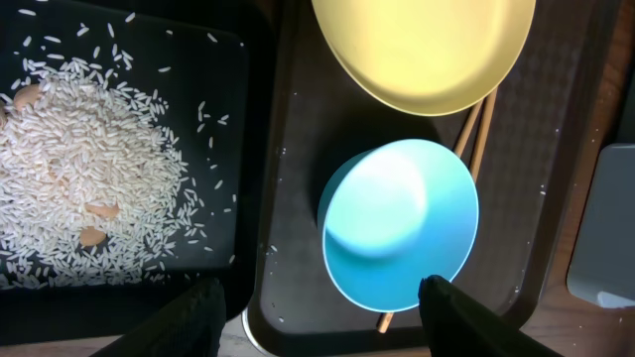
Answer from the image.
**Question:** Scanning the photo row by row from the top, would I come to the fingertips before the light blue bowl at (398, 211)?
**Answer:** No.

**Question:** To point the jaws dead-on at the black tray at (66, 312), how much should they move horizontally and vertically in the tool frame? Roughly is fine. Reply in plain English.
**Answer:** 0.14m left and 0.08m down, then it's aligned.

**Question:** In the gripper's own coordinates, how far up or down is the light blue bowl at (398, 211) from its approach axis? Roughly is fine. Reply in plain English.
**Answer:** The gripper should go 0.07m down.

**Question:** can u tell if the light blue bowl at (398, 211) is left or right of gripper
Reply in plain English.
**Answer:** From what I can see, right.

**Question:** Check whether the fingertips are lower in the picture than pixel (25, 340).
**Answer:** No.

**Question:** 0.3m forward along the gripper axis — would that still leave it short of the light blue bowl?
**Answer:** No.

